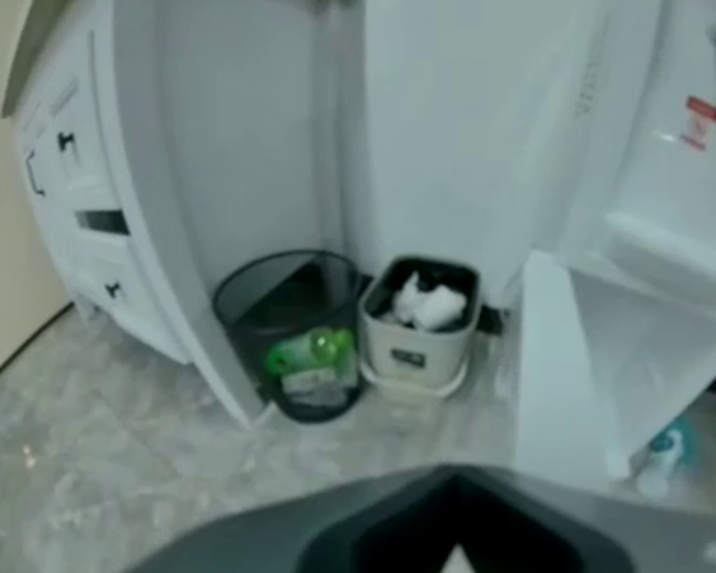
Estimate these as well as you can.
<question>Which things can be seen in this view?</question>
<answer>Two bins with rubbish, a cabinet with drawers, a tiled floor, white panels</answer>
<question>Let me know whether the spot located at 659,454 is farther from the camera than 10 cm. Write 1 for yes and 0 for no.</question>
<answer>1</answer>
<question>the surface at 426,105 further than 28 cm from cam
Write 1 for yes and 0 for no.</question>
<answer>1</answer>
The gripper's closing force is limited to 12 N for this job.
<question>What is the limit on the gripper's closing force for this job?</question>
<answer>The gripper's closing force is limited to 12 N.</answer>
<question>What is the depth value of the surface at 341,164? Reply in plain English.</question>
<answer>The depth is 64.4 cm.</answer>
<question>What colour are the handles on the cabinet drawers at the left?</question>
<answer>Black</answer>
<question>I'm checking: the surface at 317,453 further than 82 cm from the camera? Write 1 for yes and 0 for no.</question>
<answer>0</answer>
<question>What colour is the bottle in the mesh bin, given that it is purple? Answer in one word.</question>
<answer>Green</answer>
